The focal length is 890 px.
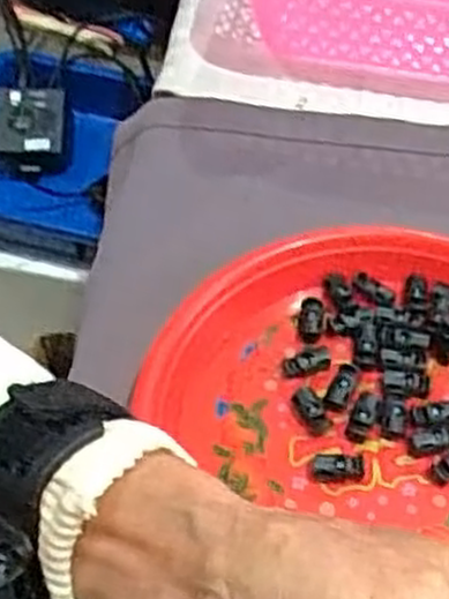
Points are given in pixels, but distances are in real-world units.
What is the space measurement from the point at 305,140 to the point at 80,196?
44.0 centimetres

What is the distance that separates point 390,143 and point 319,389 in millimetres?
210

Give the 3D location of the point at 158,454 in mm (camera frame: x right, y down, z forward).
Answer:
(-20, 47, 272)

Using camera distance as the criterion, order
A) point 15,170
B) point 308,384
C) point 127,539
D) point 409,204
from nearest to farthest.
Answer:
point 127,539
point 308,384
point 409,204
point 15,170

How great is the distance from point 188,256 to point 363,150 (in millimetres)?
140

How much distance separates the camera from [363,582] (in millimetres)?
203

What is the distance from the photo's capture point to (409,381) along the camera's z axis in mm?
485

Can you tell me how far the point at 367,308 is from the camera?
515mm

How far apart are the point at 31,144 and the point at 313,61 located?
1.457 feet

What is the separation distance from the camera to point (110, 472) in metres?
0.264

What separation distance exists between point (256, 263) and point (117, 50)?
66.1cm

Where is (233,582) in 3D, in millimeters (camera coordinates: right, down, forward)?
(2, 71, 219)

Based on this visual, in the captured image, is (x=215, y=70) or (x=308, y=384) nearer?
(x=308, y=384)

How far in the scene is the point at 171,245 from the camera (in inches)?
24.56

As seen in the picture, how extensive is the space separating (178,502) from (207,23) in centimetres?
52.8

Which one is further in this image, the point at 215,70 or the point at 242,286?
the point at 215,70

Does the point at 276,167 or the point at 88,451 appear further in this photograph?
the point at 276,167

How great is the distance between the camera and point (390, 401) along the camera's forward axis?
1.569ft

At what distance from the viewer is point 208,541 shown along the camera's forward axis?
0.234 m

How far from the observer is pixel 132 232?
635mm

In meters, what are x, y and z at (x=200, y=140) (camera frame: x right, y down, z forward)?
(-0.015, -0.108, 0.621)

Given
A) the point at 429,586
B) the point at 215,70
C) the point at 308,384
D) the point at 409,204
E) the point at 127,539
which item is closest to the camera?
the point at 429,586

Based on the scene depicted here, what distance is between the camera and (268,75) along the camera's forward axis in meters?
0.664
